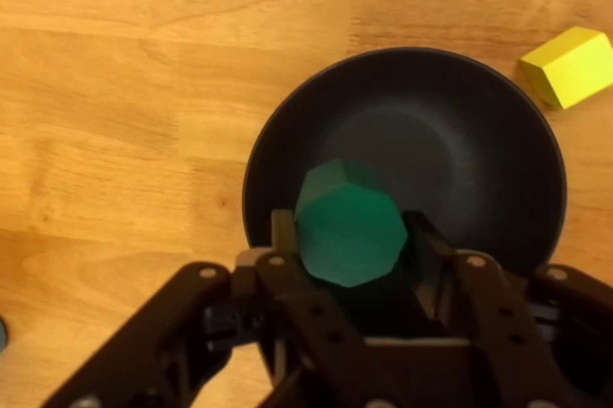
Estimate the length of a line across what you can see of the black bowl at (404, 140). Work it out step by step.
Real size: about 15.8 cm
Edge pixels: (257, 138), (565, 171)
Apparent size = sqrt((565 - 257)^2 + (171 - 138)^2) = 310 px
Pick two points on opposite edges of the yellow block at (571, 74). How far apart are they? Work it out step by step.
Real size: about 4.1 cm
Edge pixels: (552, 38), (585, 99)
Apparent size = sqrt((585 - 552)^2 + (99 - 38)^2) = 69 px
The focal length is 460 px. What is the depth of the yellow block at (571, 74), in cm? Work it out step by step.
Distance = focal length * real size / apparent size = 460 * 4.1 / 69 = 27.3 cm
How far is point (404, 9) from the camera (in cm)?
28.2
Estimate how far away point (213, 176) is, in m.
0.331
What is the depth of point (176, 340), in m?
0.095
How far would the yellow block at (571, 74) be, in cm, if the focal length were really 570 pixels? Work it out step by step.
Distance = focal length * real size / apparent size = 570 * 4.1 / 69 = 33.9 cm
